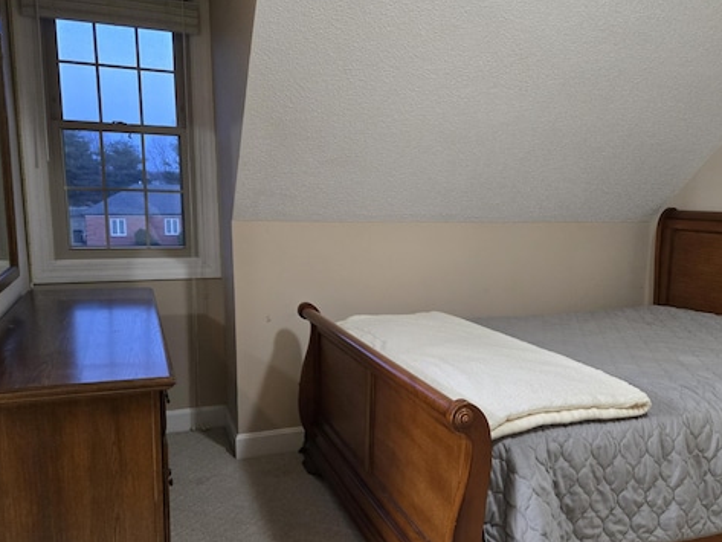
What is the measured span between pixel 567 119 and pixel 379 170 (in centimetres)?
88

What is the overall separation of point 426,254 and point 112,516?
2058mm

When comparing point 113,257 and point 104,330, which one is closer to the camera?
point 104,330

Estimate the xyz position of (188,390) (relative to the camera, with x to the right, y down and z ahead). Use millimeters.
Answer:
(-890, 620, 3472)

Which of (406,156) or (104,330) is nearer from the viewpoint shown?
(104,330)

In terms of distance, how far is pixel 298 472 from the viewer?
9.77 ft

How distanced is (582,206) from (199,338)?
2148 millimetres

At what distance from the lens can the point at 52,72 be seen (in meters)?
3.19

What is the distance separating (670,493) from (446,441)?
2.23ft

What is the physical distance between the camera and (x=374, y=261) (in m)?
3.25

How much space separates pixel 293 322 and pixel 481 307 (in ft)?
3.32

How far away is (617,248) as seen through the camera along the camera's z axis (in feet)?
12.3

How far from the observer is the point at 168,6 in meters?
3.21

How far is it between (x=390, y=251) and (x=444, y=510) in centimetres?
178

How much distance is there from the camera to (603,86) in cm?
284

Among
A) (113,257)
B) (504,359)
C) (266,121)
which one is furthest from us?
(113,257)

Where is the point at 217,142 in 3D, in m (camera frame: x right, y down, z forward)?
(-0.70, -0.62, 3.32)

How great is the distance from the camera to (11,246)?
2.62 m

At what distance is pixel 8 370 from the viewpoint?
1.66 m

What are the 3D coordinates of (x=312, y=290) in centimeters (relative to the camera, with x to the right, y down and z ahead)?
(-23, 10, 319)

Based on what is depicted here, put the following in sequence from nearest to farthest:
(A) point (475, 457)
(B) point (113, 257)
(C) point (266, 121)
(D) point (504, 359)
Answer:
(A) point (475, 457), (D) point (504, 359), (C) point (266, 121), (B) point (113, 257)

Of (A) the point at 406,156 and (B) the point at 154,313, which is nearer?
(B) the point at 154,313

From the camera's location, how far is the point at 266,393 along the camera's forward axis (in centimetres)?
318
